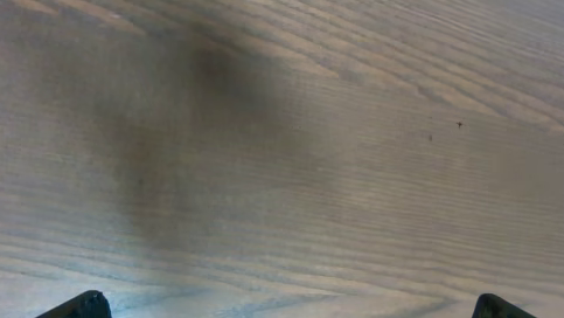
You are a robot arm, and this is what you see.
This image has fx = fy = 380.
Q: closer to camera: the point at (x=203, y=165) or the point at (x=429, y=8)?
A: point at (x=203, y=165)
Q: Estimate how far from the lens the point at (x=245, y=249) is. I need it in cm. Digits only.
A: 28.0
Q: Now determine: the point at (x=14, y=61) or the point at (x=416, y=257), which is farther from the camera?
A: point at (x=416, y=257)
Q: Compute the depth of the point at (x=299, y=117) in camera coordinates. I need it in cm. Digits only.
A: 31.5
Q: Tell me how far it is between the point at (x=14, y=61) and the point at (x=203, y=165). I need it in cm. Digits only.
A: 14.4
